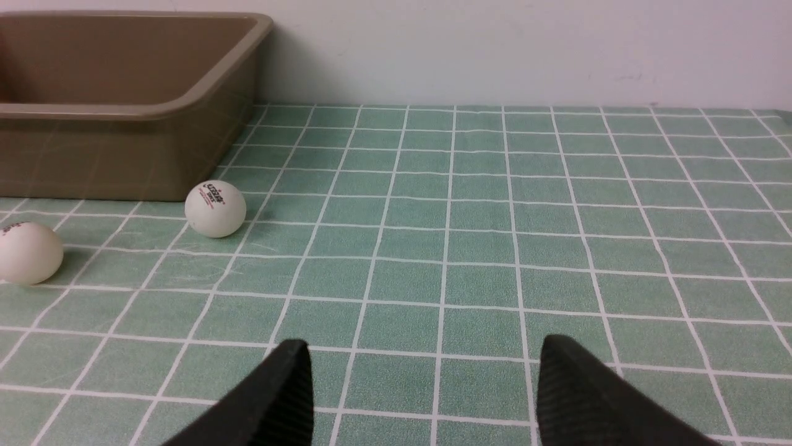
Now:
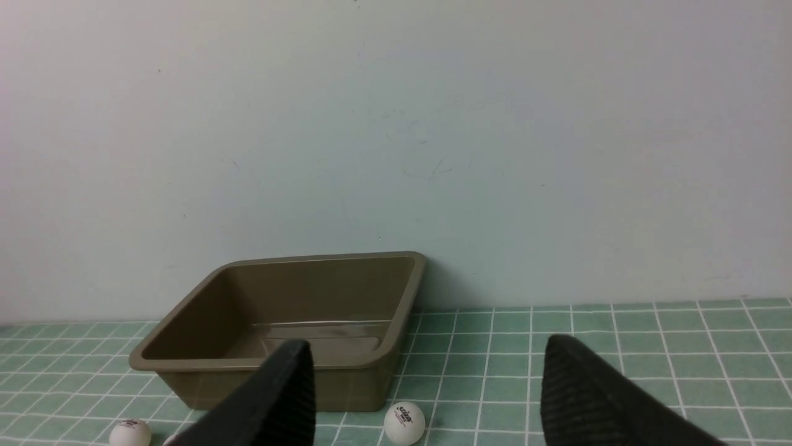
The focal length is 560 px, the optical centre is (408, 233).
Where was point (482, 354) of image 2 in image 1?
[340, 149]
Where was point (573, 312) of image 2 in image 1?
[457, 112]
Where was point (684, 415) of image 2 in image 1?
[576, 212]
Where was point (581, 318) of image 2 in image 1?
[466, 117]
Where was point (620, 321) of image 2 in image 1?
[510, 122]
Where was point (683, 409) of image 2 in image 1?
[575, 206]
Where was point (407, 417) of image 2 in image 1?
[217, 197]
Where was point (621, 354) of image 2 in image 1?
[508, 153]
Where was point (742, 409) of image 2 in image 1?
[645, 208]
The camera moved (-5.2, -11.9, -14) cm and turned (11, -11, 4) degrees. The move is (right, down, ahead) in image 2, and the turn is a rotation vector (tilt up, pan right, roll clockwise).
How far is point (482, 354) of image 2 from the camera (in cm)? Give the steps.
In image 1: (340, 149)
Lens distortion: small
With the camera's turn undone = (340, 149) rotated by (-11, 11, -4) degrees = (446, 259)
Disparity in y = 259 − 354 = -95 px
Pixels from centre = 259 − 233 = 26 px
Depth = (focal length × move down − pixels from centre × move ahead) ÷ disparity = (560 × (-11.9) − 26 × (-14)) ÷ (-95) = (-6664 − (-364)) ÷ (-95) = -6300 ÷ (-95) = 66.3 cm
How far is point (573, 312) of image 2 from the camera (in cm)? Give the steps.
In image 1: (457, 112)
Lens distortion: small
With the camera's turn undone = (457, 112) rotated by (-11, 11, -4) degrees = (561, 212)
Disparity in y = 212 − 312 = -100 px
Pixels from centre = 212 − 233 = -21 px
Depth = (focal length × move down − pixels from centre × move ahead) ÷ disparity = (560 × (-11.9) − (-21) × (-14)) ÷ (-100) = (-6664 − 294) ÷ (-100) = -6958 ÷ (-100) = 69.6 cm
